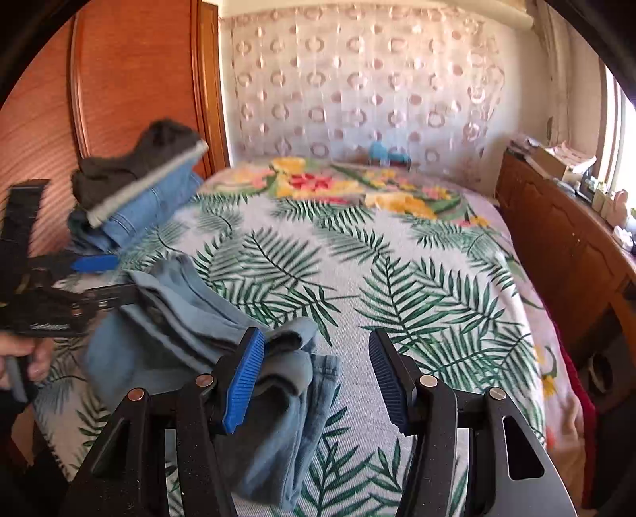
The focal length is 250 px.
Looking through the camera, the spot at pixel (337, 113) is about 1.64m away.
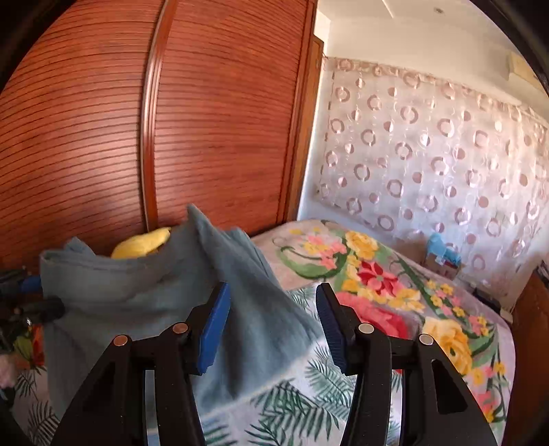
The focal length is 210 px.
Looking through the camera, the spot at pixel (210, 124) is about 0.70m away.
